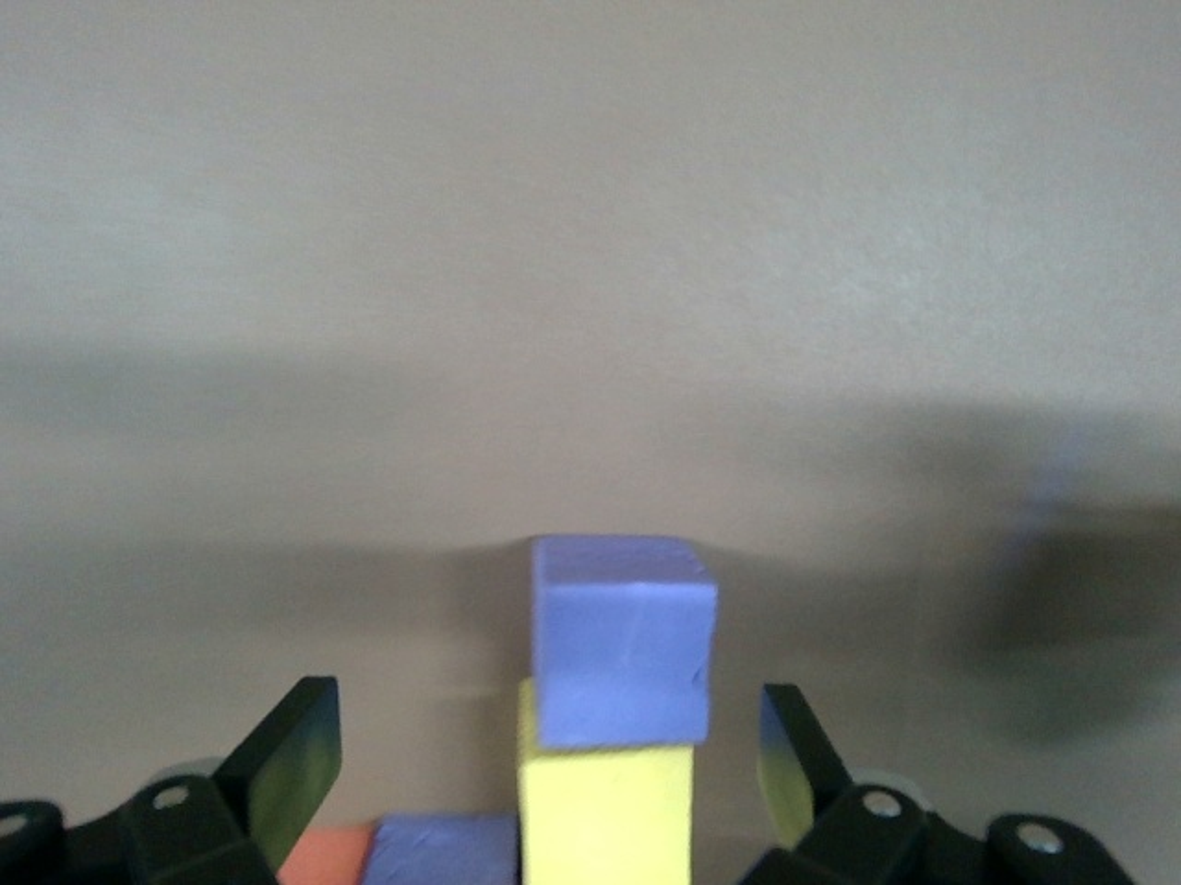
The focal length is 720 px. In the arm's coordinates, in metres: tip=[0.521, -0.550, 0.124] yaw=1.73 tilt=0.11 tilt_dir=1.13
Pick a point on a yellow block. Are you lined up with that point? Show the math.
Yellow block: pixel (604, 812)
Spot straight below the gripper: (544, 609)
Offset right in the image ~ 0.018 m
Offset up in the image ~ -0.077 m
Image right, in the arm's axes = (cos(yaw), sin(yaw)) = (cos(1.73), sin(1.73)) = (-0.159, 0.987)
Image up, in the arm's axes = (-sin(yaw), cos(yaw)) = (-0.987, -0.159)
Move = offset right * image right + offset up * image up = 0.018 * (-0.159, 0.987) + (-0.077) * (-0.987, -0.159) = (0.073, 0.030) m
New position = tip + move = (0.521, -0.550) + (0.073, 0.030) = (0.594, -0.520) m
Distance to move = sqrt(0.073**2 + 0.030**2) = 0.079 m
Lined up (within 0.02 m)? 0.079 >= 0.02, so no
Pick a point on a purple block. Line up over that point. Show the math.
Purple block: pixel (624, 603)
Spot straight below the gripper: (544, 609)
Offset right in the image ~ 0.026 m
Offset up in the image ~ 0.000 m
Image right, in the arm's axes = (cos(yaw), sin(yaw)) = (cos(1.73), sin(1.73)) = (-0.159, 0.987)
Image up, in the arm's axes = (-sin(yaw), cos(yaw)) = (-0.987, -0.159)
Move = offset right * image right + offset up * image up = 0.026 * (-0.159, 0.987) + 0.000 * (-0.987, -0.159) = (-0.004, 0.026) m
New position = tip + move = (0.521, -0.550) + (-0.004, 0.026) = (0.517, -0.524) m
Distance to move = sqrt((-0.004)**2 + 0.026**2) = 0.026 m
Lined up to begin with (within 0.02 m)? 0.026 >= 0.02, so no
